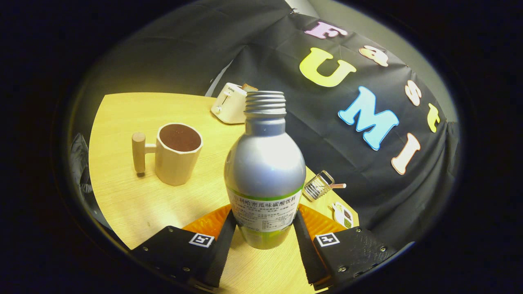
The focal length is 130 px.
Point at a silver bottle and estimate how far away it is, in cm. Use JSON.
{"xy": [264, 172], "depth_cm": 7.7}
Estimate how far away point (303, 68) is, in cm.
63.2
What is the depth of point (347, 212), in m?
0.431
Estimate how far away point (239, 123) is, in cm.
60.6
